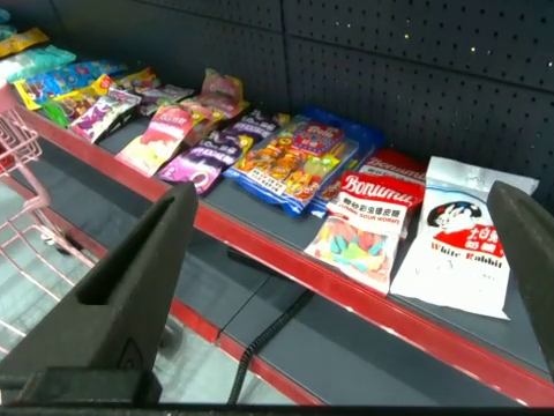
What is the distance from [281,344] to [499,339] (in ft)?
1.791

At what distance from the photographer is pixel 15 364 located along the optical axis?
0.237 ft

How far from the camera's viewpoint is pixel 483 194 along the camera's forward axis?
509 millimetres

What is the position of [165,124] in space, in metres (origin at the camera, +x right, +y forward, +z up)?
(-0.209, 0.757, 0.160)

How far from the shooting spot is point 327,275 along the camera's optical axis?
0.506 metres

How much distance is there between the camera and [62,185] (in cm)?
136.0

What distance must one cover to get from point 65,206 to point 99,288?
1364 mm

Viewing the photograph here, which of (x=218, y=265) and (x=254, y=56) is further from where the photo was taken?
(x=218, y=265)

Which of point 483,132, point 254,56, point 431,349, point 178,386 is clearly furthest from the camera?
point 178,386

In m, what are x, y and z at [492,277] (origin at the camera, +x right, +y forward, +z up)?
(0.265, 0.446, -0.086)

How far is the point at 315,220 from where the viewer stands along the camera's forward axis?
22.61 inches

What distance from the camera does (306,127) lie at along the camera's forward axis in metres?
0.691

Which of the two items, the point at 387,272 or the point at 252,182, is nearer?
the point at 387,272

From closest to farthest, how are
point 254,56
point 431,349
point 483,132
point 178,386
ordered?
point 431,349
point 483,132
point 254,56
point 178,386

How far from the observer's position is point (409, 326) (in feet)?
1.505

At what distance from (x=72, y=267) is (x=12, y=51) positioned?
2.118 feet

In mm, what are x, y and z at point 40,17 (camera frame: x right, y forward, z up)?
(-694, 1210, 564)

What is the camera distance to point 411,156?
674 millimetres

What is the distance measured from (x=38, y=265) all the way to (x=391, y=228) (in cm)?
120.7

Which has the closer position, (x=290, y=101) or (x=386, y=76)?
(x=386, y=76)

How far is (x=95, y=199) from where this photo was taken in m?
1.301

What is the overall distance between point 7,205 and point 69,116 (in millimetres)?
968

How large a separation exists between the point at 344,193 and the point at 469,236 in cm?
18.1
